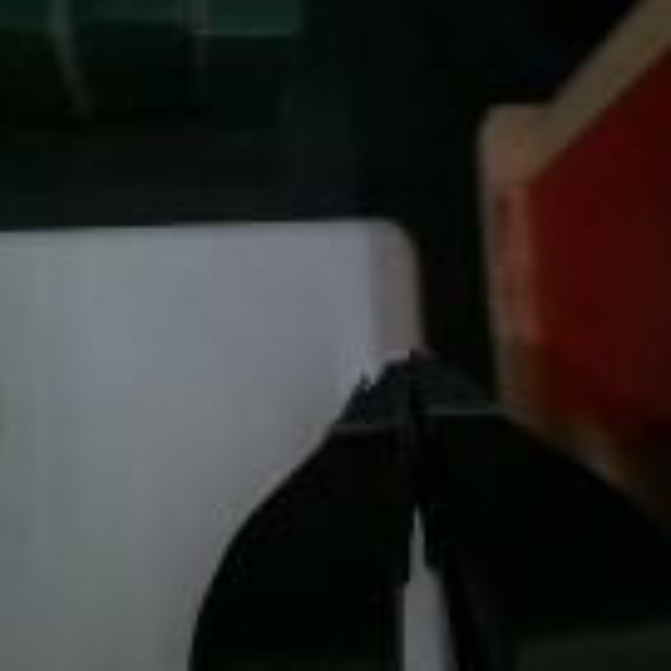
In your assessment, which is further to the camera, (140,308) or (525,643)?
(140,308)

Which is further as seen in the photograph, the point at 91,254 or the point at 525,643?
the point at 91,254

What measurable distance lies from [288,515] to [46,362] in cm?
10.3

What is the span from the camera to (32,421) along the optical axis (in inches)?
6.80

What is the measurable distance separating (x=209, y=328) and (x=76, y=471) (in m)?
0.038

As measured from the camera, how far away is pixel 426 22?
8.20 inches

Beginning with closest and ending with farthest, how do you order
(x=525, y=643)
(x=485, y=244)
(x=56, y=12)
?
(x=525, y=643) < (x=56, y=12) < (x=485, y=244)

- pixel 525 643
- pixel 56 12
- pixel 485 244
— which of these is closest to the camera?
pixel 525 643

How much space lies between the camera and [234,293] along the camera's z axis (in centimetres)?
18.6

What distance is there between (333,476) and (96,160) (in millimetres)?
112

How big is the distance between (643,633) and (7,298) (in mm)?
149

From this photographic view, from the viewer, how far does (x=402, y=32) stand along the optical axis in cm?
20.6

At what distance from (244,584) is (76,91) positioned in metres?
0.121

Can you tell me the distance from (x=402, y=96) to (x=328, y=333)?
0.053 metres

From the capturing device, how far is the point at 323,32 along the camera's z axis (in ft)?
0.663

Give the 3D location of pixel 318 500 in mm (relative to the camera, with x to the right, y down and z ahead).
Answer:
(-2, 15, 95)

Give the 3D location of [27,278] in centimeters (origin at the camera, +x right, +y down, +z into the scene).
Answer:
(-7.0, -1.0, 17.8)

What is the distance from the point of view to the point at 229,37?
0.159 metres

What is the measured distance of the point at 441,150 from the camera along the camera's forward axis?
7.96 inches

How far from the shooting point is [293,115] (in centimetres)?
19.6

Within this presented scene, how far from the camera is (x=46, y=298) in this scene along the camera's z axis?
6.99 inches

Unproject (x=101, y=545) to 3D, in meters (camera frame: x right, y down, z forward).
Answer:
(-0.051, 0.034, 0.172)
